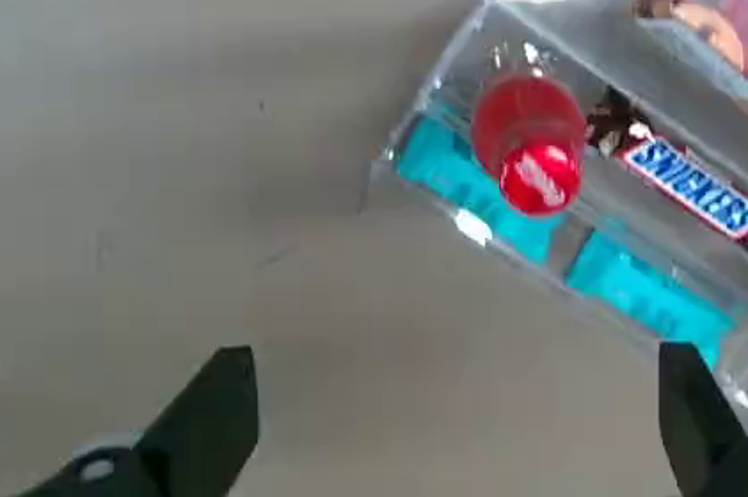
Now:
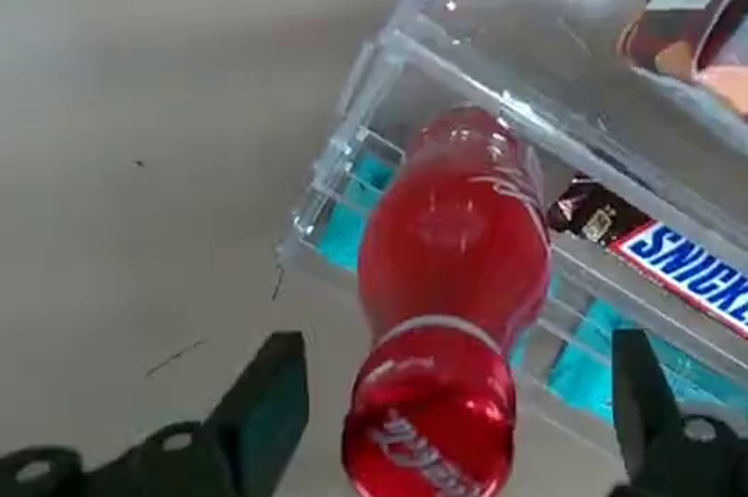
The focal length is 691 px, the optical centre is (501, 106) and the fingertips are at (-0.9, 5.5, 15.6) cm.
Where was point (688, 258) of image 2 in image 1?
[672, 165]
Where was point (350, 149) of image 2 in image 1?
[430, 95]
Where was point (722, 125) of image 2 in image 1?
[687, 46]
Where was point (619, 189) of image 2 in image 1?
[627, 102]
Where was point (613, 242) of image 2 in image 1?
[621, 153]
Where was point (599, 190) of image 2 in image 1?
[612, 114]
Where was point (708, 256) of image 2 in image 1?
[685, 164]
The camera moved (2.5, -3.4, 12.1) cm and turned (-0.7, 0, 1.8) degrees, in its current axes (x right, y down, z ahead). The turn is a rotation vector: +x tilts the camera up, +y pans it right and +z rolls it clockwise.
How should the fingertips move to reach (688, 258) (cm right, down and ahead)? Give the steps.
Same point in image 1: (672, 165)
Lens distortion: small
Without the rotation = (672, 165) rotated by (0.7, 0, -1.8) degrees = (673, 151)
Shift in y = 151 − 258 = -107 px
Pixels from centre = 151 − 106 = 45 px
Depth = (focal length × move down − pixels from centre × move ahead) / shift = (691 × (-3.4) − 45 × 12.1) / (-107) = (-2349.4 − 544.5) / (-107) = -2893.9 / (-107) = 27.0 cm
Right of the camera = (x − centre x) × depth / focal length = (688 − 501) × 27.0 / 691 = 7.3 cm
Down from the camera = (y − centre y) × depth / focal length = (258 − 106) × 27.0 / 691 = 5.9 cm
From the fingertips = (right, down, depth) − fingertips = (7.3, 5.9, 27.0) − (-0.9, 5.5, 15.6) = (8.2, 0.4, 11.4) cm
Between the fingers? no
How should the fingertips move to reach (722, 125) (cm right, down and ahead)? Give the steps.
Same point in image 1: (687, 46)
Lens distortion: small
Without the rotation = (687, 46) rotated by (0.7, 0, -1.8) degrees = (685, 32)
Shift in y = 32 − 125 = -93 px
Pixels from centre = 32 − 106 = -74 px
Depth = (focal length × move down − pixels from centre × move ahead) / shift = (691 × (-3.4) − (-74) × 12.1) / (-93) = (-2349.4 − (-895.4)) / (-93) = -1454 / (-93) = 15.6 cm
Right of the camera = (x − centre x) × depth / focal length = (722 − 501) × 15.6 / 691 = 5.0 cm
Down from the camera = (y − centre y) × depth / focal length = (125 − 106) × 15.6 / 691 = 0.4 cm
From the fingertips = (right, down, depth) − fingertips = (5.0, 0.4, 15.6) − (-0.9, 5.5, 15.6) = (5.9, -5.1, 0.0) cm
Between the fingers? no
